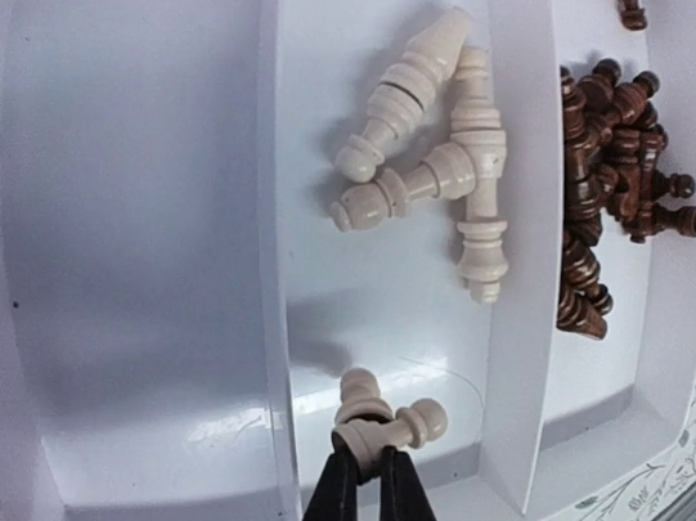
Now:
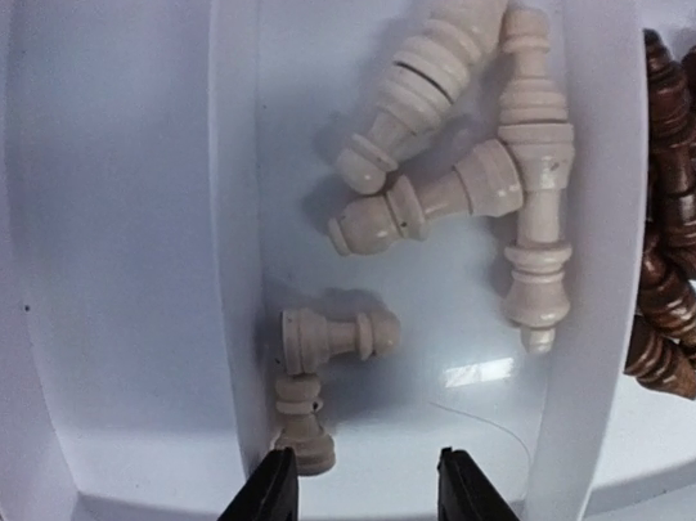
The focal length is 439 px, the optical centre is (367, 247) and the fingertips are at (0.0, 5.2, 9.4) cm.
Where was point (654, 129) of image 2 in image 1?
[564, 134]
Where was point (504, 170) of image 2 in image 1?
[463, 163]
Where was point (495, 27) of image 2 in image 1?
[455, 60]
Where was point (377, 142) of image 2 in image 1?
[371, 140]
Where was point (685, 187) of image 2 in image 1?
[582, 176]
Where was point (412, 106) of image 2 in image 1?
[398, 114]
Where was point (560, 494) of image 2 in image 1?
[512, 432]
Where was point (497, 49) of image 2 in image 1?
[452, 76]
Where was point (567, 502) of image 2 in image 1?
[520, 439]
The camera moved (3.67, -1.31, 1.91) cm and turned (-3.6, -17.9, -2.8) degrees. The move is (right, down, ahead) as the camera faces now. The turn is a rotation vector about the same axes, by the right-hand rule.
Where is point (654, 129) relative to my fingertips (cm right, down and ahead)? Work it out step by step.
Same point in image 1: (564, 134)
Lens distortion: too large to triangulate
Depth by eye ≈ 8.4 cm
Right of the camera ≈ 6.6 cm
Down from the camera ≈ -2.7 cm
From the fingertips = (right, down, depth) − fingertips = (6.6, -2.7, 8.4) − (0.0, 5.2, 9.4) = (6.6, -7.9, -1.0) cm
Between the fingers? no
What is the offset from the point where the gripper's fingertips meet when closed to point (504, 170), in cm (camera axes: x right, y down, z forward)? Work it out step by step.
Same point in image 1: (463, 163)
Lens distortion: small
With the camera's turn undone = (463, 163) rotated by (3.6, 17.9, 2.8) degrees = (631, 130)
Disparity in x = 631 − 504 = 127 px
Pixels from centre = 631 − 367 = 264 px
Depth = (focal length × move right − pixels from centre × move ahead) / disparity = (439 × 3.67 − 264 × 1.91) / 127 = (1611.13 − 504.24) / 127 = 1106.89 / 127 = 8.7 cm
Right of the camera ≈ 2.9 cm
Down from the camera ≈ -1.6 cm
From the fingertips = (right, down, depth) − fingertips = (2.9, -1.6, 8.7) − (0.0, 5.2, 9.4) = (2.9, -6.8, -0.7) cm
Between the fingers? no
